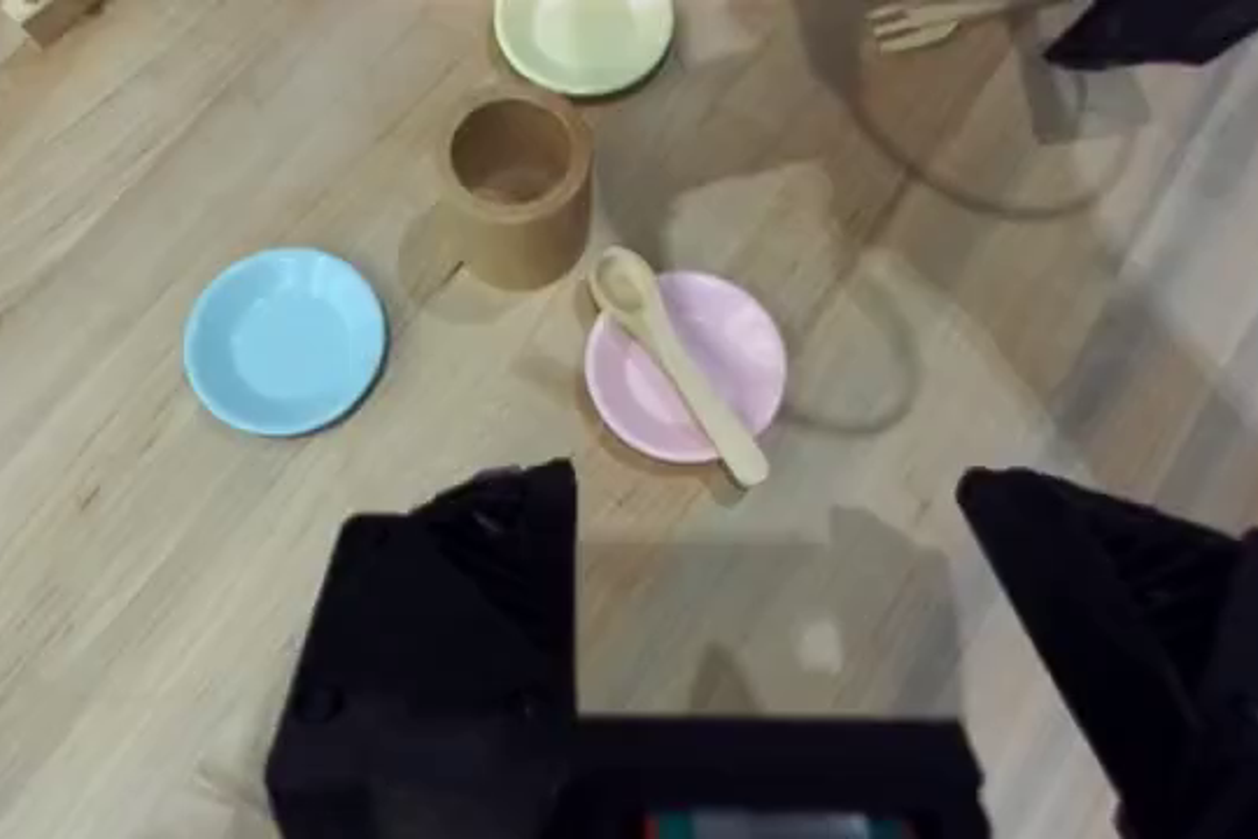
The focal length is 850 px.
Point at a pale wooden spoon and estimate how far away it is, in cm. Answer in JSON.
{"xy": [679, 362], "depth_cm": 33.2}
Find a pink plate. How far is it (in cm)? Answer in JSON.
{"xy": [737, 339], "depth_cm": 34.1}
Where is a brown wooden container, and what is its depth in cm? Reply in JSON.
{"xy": [518, 182], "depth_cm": 35.5}
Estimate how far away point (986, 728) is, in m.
0.31
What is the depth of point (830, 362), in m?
0.35
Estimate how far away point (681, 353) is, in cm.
33.2
